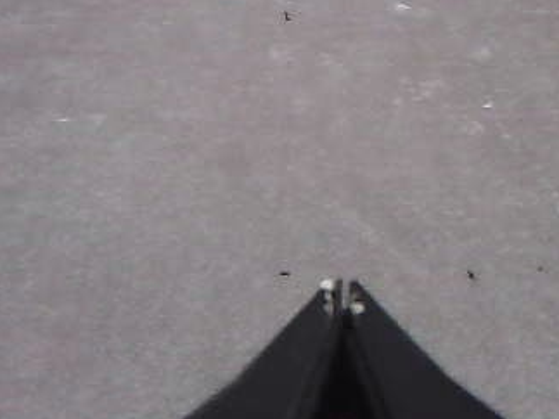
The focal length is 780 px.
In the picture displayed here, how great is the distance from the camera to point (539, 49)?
461mm

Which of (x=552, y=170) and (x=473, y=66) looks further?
(x=473, y=66)

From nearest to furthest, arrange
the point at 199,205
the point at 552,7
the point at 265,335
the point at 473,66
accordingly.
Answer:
1. the point at 265,335
2. the point at 199,205
3. the point at 473,66
4. the point at 552,7

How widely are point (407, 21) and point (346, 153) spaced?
0.157 metres

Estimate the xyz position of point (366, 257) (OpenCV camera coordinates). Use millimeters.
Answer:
(35, 19, 321)

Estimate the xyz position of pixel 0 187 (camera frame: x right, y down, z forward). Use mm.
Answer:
(-126, -10, 370)

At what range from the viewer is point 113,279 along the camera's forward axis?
31.8 cm

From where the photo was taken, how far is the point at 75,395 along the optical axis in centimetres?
27.5

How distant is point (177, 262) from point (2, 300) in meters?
0.066

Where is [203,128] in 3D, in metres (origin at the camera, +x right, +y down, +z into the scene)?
(-0.039, -0.041, 0.403)

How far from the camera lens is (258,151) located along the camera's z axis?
385mm

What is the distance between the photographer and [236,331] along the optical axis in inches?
11.52

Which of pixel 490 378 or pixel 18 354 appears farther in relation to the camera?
pixel 18 354

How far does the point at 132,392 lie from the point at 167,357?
0.057ft

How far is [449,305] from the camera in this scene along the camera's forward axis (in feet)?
0.976

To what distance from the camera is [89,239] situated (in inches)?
13.31

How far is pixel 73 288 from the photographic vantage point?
316 millimetres

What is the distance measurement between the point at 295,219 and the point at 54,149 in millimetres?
131

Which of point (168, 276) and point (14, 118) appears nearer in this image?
point (168, 276)

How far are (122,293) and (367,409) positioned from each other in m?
0.225

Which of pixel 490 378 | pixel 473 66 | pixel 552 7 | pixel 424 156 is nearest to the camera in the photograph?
pixel 490 378

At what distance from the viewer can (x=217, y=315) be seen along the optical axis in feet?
0.983

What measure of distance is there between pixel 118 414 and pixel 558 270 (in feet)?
0.568
